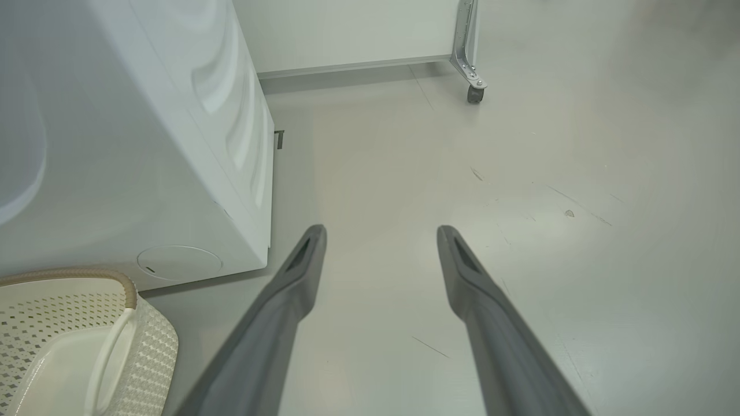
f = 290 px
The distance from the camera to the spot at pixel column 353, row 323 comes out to 42.8 cm.
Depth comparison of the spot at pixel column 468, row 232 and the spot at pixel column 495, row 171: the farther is the spot at pixel column 495, row 171.
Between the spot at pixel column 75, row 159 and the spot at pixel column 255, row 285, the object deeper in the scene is the spot at pixel column 255, row 285.
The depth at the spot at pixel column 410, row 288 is 46.1 cm.
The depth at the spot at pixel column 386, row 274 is 47.9 cm.
